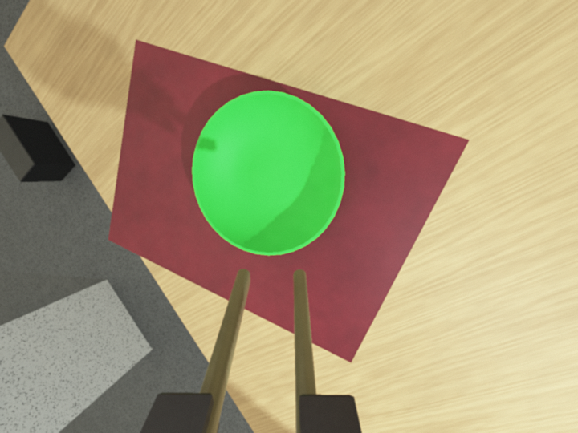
- fingers to the bowl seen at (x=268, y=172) forward along the gripper's pointing direction (cm): 17.0
- the bowl alignment move from the tool axis (cm; count right and up as positive): -1.6, 1.6
- alignment offset from the tool axis to pixel (x=405, y=119) (cm; positive means right and up): 13.0, 7.7
